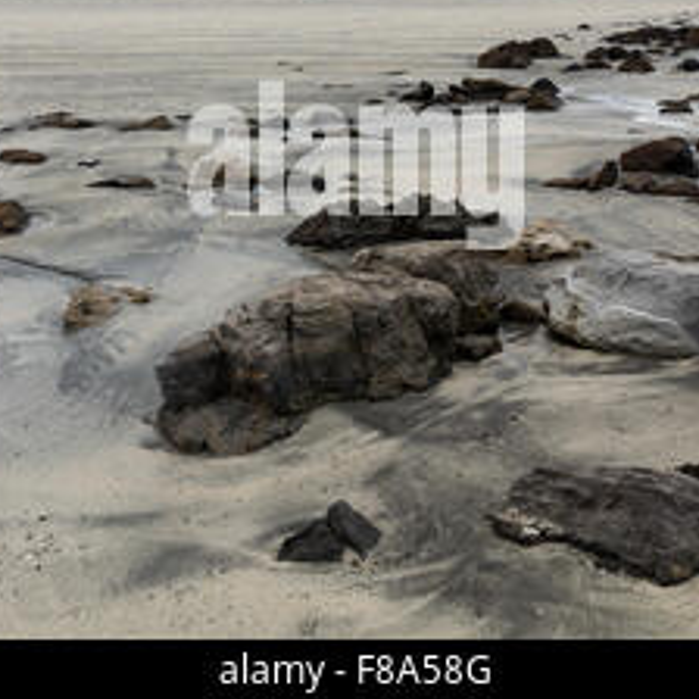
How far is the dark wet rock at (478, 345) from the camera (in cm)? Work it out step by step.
Edge pixels: (454, 347), (502, 347)
Physical size: about 26.5 cm
Apparent size = 502 - 454 = 48 px
Focal length: about 1000 px
Depth = focal length * physical size / apparent size = 1000 * 26.5 / 48 = 552.1 cm
